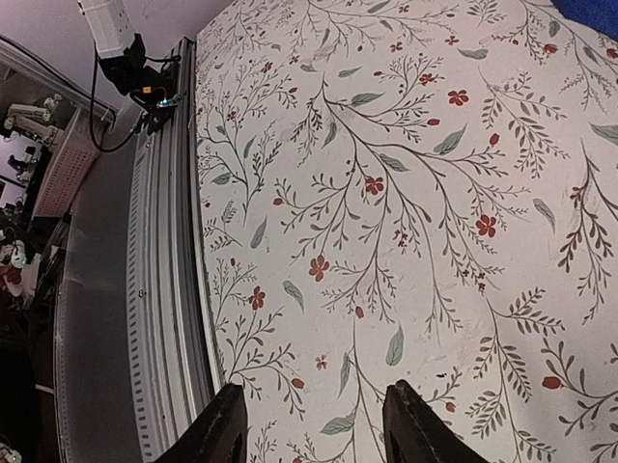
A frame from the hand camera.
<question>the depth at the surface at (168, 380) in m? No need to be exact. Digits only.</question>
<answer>0.30</answer>
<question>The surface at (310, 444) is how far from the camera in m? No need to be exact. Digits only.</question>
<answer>0.20</answer>
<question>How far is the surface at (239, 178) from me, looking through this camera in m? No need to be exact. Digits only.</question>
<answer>0.33</answer>
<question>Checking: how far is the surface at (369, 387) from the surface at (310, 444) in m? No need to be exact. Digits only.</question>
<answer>0.06</answer>
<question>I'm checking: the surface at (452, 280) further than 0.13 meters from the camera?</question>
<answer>yes</answer>
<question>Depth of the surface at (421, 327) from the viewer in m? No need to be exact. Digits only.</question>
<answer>0.19</answer>
